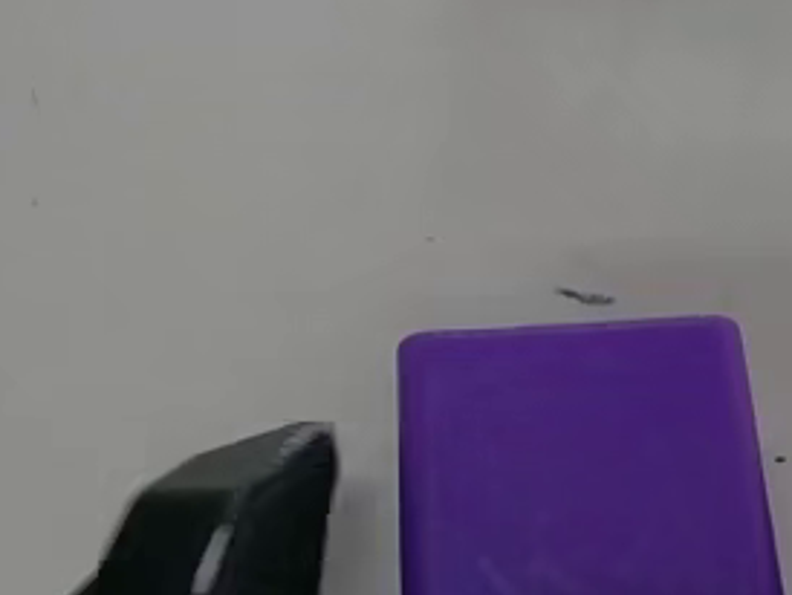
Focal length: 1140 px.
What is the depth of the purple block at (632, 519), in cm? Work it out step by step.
True size ≈ 2.8 cm
Edge pixels: (400, 533), (770, 512)
Size in pixels = √((770 − 400)² + (533 − 512)²) = 371 px
Depth = focal length × true size / size in pixels = 1140 × 2.8 / 371 = 8.6 cm
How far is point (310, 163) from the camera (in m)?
0.13
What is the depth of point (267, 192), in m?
0.13
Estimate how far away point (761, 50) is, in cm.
13.6
